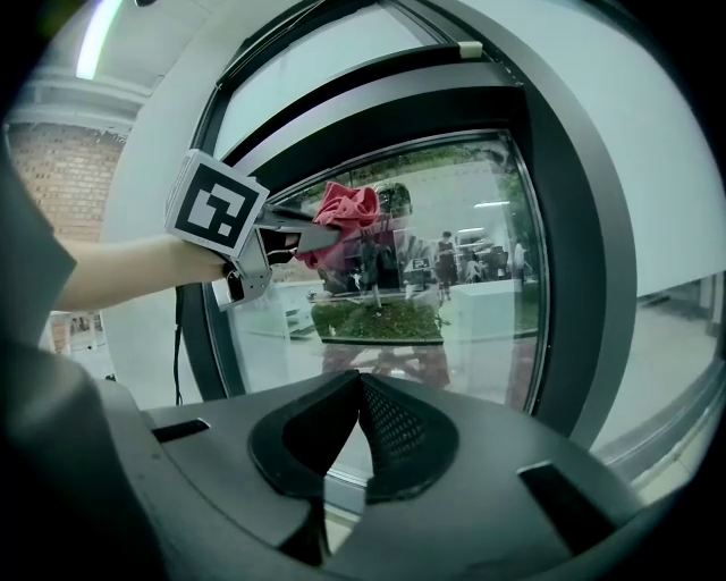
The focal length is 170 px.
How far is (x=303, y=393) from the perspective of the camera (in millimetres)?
69

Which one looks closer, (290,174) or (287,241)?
(287,241)

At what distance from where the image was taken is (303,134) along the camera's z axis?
0.184 m

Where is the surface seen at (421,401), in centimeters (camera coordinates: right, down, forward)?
(2.7, 5.0, 6.4)

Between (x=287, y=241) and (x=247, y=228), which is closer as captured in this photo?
(x=247, y=228)

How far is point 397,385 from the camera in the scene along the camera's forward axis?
0.082m

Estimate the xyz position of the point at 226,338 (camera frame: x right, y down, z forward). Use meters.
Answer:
(-0.526, 0.204, 0.554)

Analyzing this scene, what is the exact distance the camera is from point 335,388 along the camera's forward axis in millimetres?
80

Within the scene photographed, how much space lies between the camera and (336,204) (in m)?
0.195

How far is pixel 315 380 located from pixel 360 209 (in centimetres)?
18.2

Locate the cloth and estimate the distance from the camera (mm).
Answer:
(346,209), 187 mm

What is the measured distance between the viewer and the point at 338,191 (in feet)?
0.649

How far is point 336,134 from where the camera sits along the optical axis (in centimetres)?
18.7

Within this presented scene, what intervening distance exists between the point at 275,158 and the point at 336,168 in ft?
0.339

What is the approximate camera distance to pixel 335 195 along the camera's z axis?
7.91 inches

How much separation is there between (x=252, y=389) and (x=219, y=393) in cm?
15.6

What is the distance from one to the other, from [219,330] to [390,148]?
30.03 inches

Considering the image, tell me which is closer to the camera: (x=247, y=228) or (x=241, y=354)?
(x=247, y=228)

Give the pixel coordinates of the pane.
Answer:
(454, 284)
